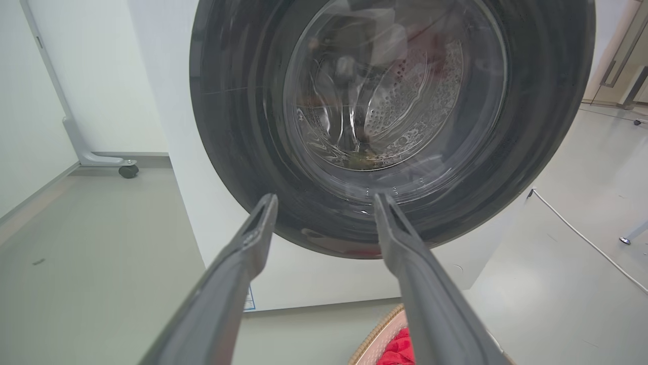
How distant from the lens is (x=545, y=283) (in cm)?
73.4

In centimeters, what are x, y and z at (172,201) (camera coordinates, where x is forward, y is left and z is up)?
(91.2, 58.5, -2.7)

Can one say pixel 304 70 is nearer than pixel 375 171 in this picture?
Yes

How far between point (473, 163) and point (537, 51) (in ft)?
0.541

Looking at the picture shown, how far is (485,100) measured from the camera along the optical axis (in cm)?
35.0

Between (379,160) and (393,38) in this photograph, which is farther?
(379,160)

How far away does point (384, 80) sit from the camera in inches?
13.44

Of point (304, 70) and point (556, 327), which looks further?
point (556, 327)

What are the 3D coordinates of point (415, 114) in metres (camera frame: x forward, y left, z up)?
(0.377, -0.136, 0.122)

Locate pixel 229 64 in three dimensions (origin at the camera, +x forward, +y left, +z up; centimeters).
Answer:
(25.5, 10.4, 13.8)

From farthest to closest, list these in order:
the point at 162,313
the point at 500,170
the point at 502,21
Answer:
the point at 162,313
the point at 500,170
the point at 502,21

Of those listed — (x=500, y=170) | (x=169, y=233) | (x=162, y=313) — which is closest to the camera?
(x=500, y=170)

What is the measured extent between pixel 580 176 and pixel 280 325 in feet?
6.027

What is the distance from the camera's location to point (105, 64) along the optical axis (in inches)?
33.77

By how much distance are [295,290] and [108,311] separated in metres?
0.454

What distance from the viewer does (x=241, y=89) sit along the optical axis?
0.273 m

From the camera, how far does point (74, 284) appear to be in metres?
0.596

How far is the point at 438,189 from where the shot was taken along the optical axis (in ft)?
1.355

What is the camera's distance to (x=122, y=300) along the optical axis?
57.7cm

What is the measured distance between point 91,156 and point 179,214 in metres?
0.603

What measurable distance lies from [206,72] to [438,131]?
0.339 meters

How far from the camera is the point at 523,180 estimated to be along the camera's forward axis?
1.290 feet

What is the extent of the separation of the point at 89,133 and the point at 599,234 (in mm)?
2142
